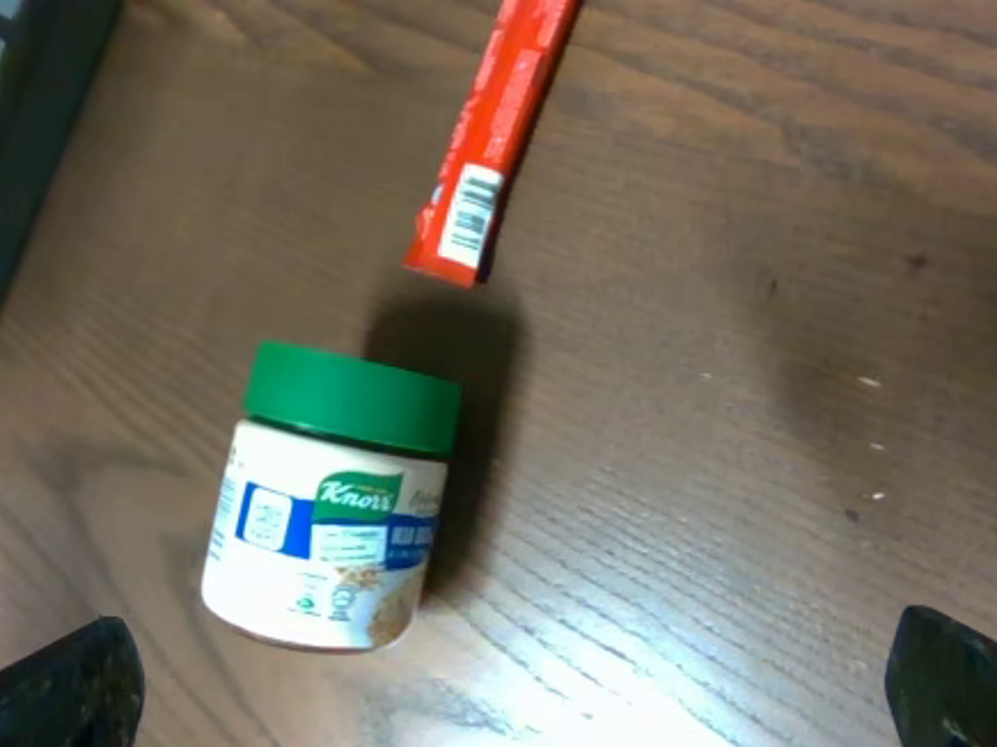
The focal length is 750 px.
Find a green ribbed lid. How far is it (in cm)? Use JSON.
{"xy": [340, 397], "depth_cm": 20.6}
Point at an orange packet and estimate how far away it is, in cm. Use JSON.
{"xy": [457, 221], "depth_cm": 25.6}
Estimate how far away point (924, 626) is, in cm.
8.7
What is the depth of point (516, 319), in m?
0.254
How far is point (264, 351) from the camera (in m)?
0.218
